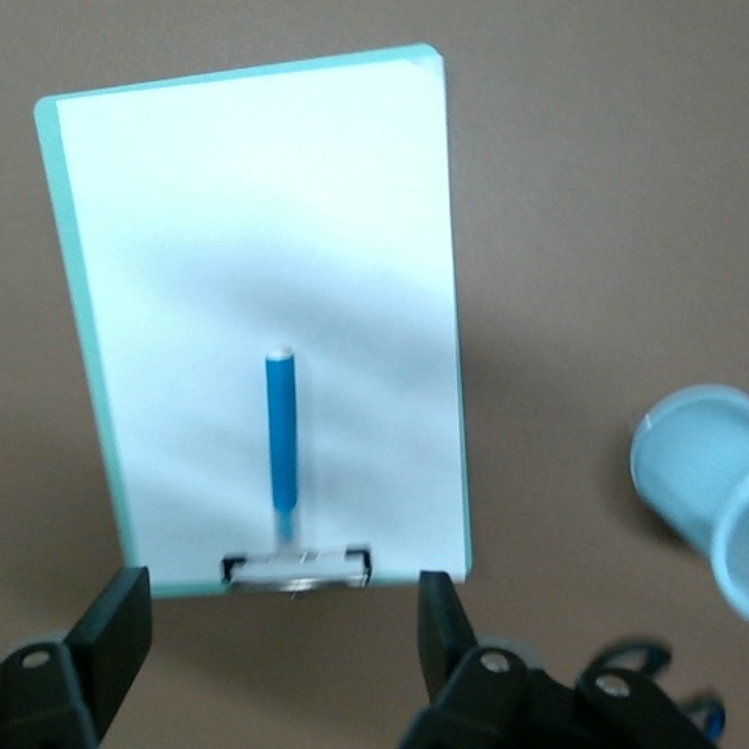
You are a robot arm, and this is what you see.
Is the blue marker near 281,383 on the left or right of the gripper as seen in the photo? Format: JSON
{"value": "left"}
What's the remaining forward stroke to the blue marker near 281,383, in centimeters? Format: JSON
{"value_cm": 19.2}
